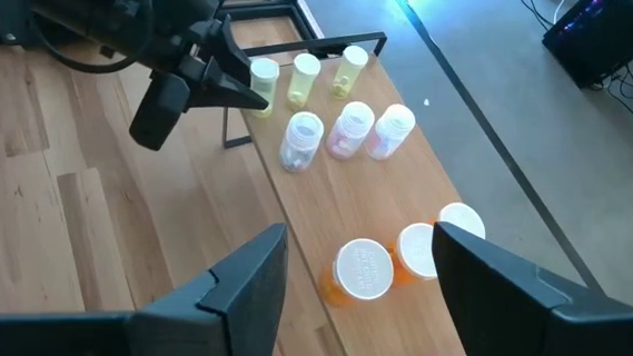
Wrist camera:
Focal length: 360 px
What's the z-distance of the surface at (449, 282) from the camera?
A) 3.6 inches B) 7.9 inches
A)
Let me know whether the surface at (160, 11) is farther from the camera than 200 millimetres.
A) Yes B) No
A)
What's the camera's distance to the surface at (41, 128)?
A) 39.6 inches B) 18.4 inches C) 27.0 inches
B)
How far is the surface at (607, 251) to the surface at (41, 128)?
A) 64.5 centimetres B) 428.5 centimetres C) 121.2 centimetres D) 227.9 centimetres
D)
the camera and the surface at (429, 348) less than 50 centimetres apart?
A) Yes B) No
A)
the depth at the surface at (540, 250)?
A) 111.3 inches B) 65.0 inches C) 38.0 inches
B)
